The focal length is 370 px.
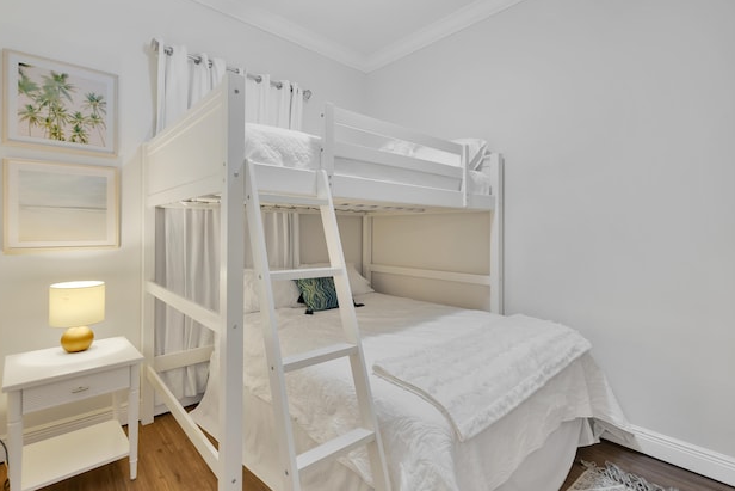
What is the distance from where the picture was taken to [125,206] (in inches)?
87.4

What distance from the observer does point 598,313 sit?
2.21 m

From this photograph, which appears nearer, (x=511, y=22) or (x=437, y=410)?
(x=437, y=410)

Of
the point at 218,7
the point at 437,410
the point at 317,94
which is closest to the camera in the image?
the point at 437,410

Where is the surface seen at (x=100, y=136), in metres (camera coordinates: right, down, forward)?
(-1.54, -0.63, 2.12)

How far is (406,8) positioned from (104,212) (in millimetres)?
2483

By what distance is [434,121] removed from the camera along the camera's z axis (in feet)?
10.1

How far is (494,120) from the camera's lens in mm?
2687

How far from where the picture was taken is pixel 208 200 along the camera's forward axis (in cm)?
196

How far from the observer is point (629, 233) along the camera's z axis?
6.83 feet

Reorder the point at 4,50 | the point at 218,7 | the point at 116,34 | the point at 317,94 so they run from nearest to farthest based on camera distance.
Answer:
the point at 4,50
the point at 116,34
the point at 218,7
the point at 317,94

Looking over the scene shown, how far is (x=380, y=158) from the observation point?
5.97ft

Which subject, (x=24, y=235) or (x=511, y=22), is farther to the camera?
(x=511, y=22)

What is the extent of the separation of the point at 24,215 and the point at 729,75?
11.7 ft

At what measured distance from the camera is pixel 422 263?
3.16 m

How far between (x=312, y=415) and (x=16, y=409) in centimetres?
119

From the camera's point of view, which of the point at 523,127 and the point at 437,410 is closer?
the point at 437,410

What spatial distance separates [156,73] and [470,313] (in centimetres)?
254

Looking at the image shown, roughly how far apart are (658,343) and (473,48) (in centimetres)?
230

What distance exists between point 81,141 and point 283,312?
1526 millimetres

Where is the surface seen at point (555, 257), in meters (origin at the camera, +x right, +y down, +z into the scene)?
(1.21, 0.08, 2.38)

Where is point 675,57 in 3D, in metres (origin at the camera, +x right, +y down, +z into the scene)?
(1.59, -0.97, 1.92)

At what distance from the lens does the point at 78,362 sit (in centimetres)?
170
